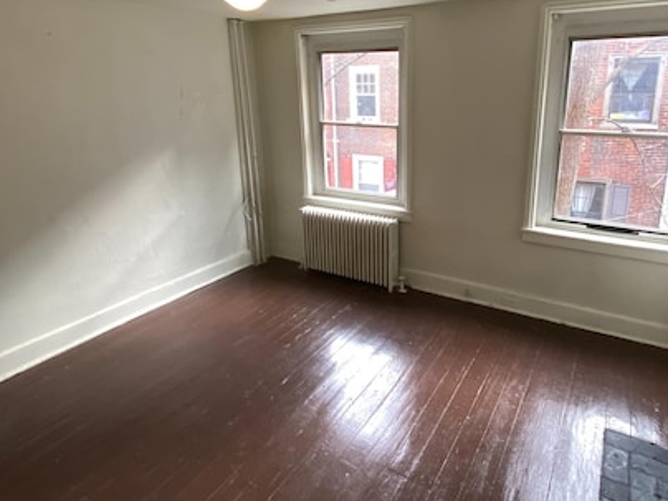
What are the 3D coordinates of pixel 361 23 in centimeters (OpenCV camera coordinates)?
(21, -172, 301)

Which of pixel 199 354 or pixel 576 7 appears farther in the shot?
pixel 199 354

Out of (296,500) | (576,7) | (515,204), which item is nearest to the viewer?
(296,500)

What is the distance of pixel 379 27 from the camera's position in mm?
2967

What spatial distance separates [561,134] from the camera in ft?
8.30

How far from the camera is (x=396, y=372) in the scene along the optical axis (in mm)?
2510

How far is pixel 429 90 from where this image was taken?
2855 millimetres

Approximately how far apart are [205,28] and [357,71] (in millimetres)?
1218

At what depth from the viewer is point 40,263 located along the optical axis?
9.16ft

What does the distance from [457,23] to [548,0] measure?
1.90ft

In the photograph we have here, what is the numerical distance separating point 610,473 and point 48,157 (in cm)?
333

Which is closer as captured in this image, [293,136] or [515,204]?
[515,204]

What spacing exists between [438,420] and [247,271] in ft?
7.71

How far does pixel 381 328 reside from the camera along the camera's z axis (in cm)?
297

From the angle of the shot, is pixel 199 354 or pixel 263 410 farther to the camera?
pixel 199 354

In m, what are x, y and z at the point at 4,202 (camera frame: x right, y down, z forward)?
(-1.80, -0.29, 2.57)

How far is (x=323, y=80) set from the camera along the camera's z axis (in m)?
3.55

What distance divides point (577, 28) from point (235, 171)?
286 centimetres

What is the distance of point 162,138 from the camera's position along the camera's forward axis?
126 inches

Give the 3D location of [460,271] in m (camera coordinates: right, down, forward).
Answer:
(0.99, 0.15, 3.20)

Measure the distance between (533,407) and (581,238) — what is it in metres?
1.13

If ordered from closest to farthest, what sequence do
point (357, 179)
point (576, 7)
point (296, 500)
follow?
point (296, 500) → point (576, 7) → point (357, 179)

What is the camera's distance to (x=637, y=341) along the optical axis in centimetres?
256
